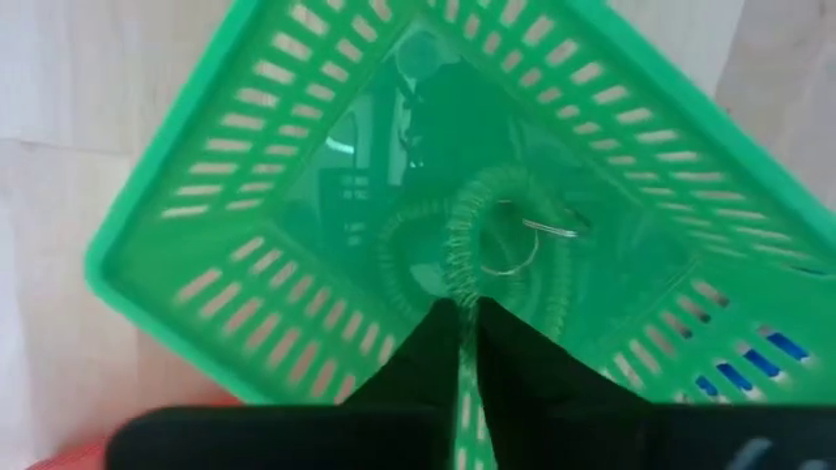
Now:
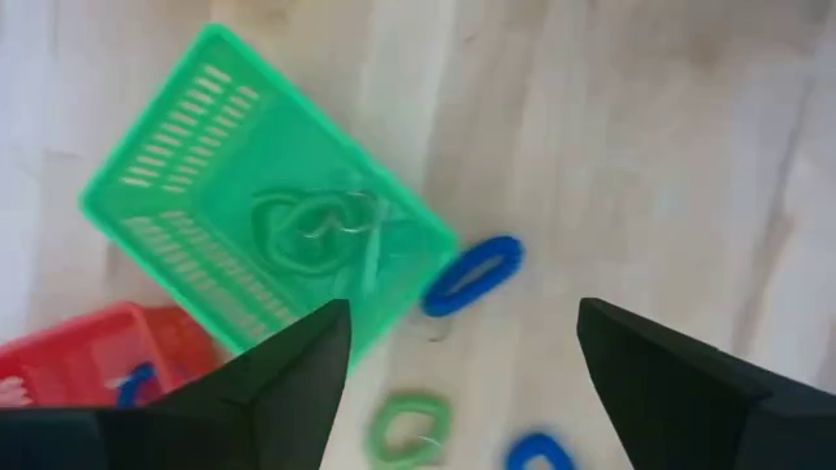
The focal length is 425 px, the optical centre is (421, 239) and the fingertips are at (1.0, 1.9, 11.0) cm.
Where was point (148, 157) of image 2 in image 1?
[211, 161]
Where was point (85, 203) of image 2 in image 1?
[100, 270]
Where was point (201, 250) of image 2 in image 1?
[303, 305]
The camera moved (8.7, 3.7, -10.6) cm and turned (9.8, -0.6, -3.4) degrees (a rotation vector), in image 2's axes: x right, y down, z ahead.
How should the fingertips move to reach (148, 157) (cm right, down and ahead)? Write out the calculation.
In image 1: (211, 161)
Lens distortion: small
Without the rotation = (211, 161) rotated by (-9.8, 0.6, 3.4) degrees = (223, 223)
Shift in x = 223 − 148 = 75 px
Pixels from centre = 223 − 421 = -198 px
Depth = (focal length × move right − pixels from centre × move ahead) ÷ shift = (425 × 8.7 − (-198) × (-10.6)) ÷ 75 = (3697.5 − 2098.8) ÷ 75 = 1598.7 ÷ 75 = 21.3 cm
Right of the camera ≈ -13.9 cm
Down from the camera ≈ -4.2 cm
From the fingertips = (right, down, depth) − fingertips = (-13.9, -4.2, 21.3) − (1.0, 1.9, 11.0) = (-14.9, -6.1, 10.3) cm
If I closed now, would that point be between the fingertips? no
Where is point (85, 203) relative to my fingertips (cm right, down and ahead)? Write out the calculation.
In image 1: (100, 270)
Lens distortion: small
Without the rotation = (100, 270) rotated by (-9.8, 0.6, 3.4) degrees = (96, 325)
Shift in y = 325 − 203 = 122 px
Pixels from centre = 325 − 239 = 86 px
Depth = (focal length × move down − pixels from centre × move ahead) ÷ shift = (425 × 3.7 − 86 × (-10.6)) ÷ 122 = (1572.5 − (-911.6)) ÷ 122 = 2484.1 ÷ 122 = 20.4 cm
Right of the camera ≈ -16.4 cm
Down from the camera ≈ -1.8 cm
From the fingertips = (right, down, depth) − fingertips = (-16.4, -1.8, 20.4) − (1.0, 1.9, 11.0) = (-17.4, -3.7, 9.4) cm
If I closed now, would that point be between the fingertips? no
